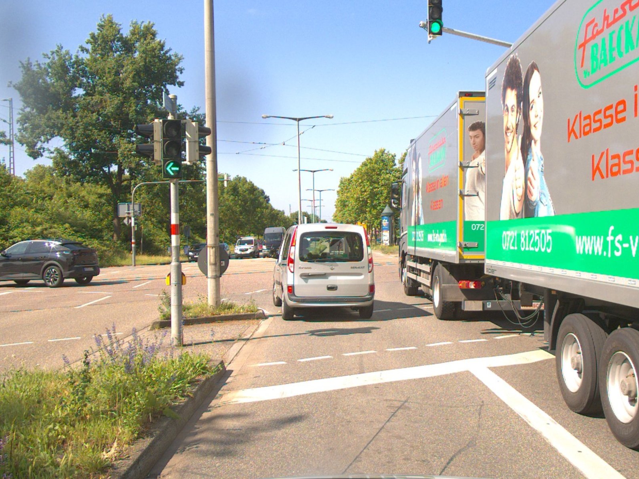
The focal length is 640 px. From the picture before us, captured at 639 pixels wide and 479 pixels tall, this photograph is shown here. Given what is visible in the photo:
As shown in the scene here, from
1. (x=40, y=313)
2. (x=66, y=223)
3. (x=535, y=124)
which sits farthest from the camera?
(x=66, y=223)

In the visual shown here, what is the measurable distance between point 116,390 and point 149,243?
6479cm

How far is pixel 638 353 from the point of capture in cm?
463

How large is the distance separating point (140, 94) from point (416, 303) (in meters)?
53.1

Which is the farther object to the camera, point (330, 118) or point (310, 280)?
point (330, 118)

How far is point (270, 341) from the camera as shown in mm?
9663

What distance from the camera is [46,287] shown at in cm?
2352

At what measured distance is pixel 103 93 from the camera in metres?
58.7

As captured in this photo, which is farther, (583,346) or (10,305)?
(10,305)

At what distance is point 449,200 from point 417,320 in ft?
9.08

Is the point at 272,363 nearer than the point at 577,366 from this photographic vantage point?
No

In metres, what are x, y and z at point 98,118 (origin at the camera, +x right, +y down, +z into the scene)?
(-19.04, -10.01, 56.64)

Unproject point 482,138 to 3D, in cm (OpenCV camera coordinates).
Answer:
(255, -150, 995)

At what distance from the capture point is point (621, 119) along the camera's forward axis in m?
4.71

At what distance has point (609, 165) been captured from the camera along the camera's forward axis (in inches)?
194

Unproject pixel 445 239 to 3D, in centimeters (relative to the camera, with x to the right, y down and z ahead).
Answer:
(197, 1, 995)

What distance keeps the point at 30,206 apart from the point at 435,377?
147ft

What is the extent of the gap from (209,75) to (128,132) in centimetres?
4910

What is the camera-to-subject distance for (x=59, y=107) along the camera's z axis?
6207cm

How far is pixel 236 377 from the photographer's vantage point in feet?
23.8

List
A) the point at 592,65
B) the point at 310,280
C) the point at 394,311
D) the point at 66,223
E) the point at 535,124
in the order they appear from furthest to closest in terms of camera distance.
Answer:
the point at 66,223, the point at 394,311, the point at 310,280, the point at 535,124, the point at 592,65

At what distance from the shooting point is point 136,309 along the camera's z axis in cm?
1545

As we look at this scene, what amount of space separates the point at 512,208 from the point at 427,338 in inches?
122
